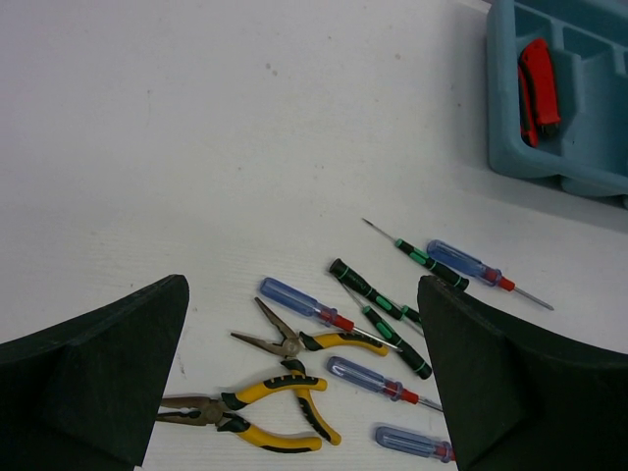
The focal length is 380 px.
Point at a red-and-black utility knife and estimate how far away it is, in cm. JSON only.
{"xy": [535, 61], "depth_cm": 52.8}
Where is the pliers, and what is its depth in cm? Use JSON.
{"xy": [201, 411], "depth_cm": 33.1}
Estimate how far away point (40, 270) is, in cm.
32.7
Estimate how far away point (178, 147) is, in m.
0.390
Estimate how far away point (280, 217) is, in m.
0.406
